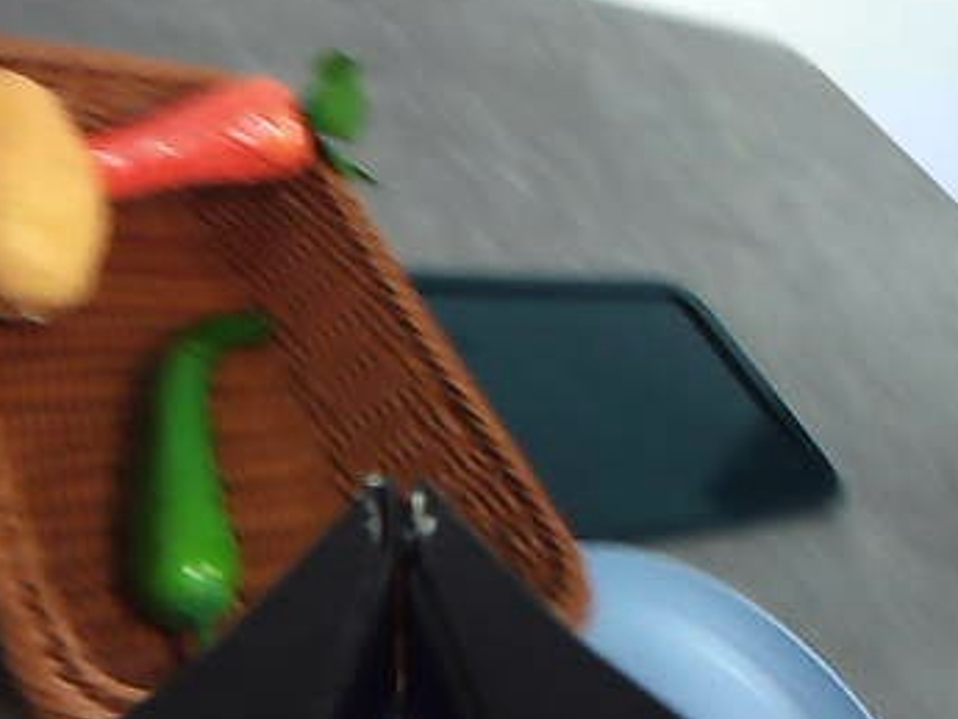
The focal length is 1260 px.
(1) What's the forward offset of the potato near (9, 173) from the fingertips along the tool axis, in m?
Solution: 0.28 metres.
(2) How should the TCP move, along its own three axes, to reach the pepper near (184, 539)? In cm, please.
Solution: Left by 6 centimetres, down by 13 centimetres and forward by 20 centimetres.
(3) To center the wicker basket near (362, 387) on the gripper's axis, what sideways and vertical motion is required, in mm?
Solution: Left by 14 millimetres and down by 134 millimetres.
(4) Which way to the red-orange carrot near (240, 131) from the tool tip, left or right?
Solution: Left.
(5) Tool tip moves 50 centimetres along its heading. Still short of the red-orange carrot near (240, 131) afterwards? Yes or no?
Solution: No.
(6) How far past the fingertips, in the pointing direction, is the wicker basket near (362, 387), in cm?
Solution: 31 centimetres.
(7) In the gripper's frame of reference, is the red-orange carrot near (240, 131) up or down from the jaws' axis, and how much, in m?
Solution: Down by 0.05 metres.
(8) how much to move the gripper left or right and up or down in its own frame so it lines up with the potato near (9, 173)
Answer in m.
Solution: Left by 0.13 metres and down by 0.04 metres.
